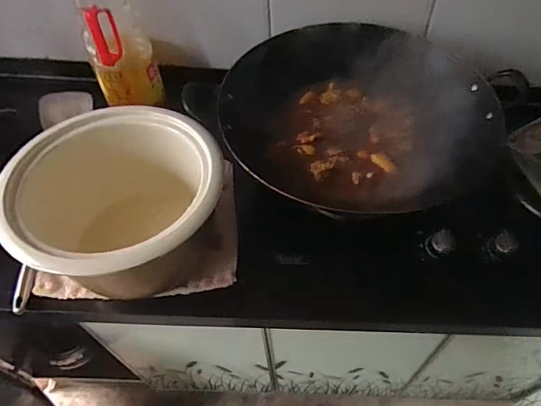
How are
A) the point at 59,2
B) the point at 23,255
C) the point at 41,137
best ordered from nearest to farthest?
the point at 23,255 → the point at 41,137 → the point at 59,2

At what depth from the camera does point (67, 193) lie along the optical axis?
2.319 ft

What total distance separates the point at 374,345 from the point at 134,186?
0.688 metres

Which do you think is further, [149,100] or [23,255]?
[149,100]

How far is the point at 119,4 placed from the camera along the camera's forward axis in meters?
0.807

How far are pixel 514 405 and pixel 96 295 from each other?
1136mm

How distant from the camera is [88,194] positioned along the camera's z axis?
73.8 cm

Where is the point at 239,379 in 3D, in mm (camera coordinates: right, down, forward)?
(-74, 466, 1139)

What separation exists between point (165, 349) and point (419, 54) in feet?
3.660

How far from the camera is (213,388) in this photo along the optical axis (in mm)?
1170

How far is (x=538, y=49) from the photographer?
819 millimetres

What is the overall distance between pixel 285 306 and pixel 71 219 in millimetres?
405

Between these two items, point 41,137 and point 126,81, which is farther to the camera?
point 126,81

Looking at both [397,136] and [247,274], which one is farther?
[247,274]

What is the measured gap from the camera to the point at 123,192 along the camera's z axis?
2.585 feet

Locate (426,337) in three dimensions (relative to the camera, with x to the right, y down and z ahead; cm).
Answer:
(39.9, 34.2, 103.6)

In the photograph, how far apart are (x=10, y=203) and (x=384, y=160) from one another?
510 mm

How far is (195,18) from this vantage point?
86.4 cm

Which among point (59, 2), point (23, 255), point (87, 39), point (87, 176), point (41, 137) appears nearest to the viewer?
point (23, 255)

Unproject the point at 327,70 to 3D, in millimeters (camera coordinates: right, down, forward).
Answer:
(107, -235, 769)

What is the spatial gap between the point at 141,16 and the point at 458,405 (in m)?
1.329

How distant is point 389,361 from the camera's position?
105.0 centimetres

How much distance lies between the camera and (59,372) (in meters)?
1.254
